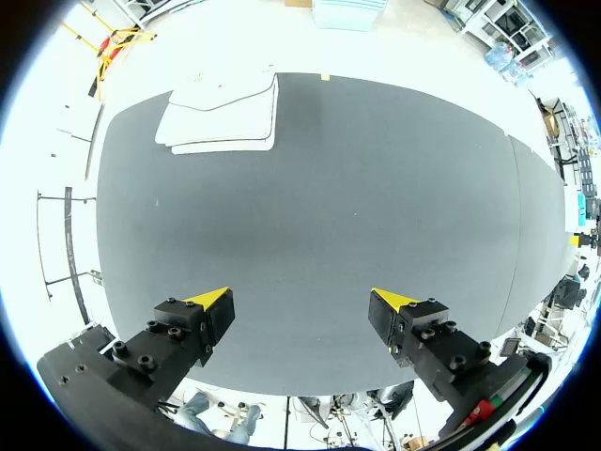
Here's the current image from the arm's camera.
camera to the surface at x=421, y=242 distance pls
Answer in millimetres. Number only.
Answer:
317
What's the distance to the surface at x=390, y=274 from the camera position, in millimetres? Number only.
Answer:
319
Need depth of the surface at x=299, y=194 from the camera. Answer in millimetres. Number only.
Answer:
314
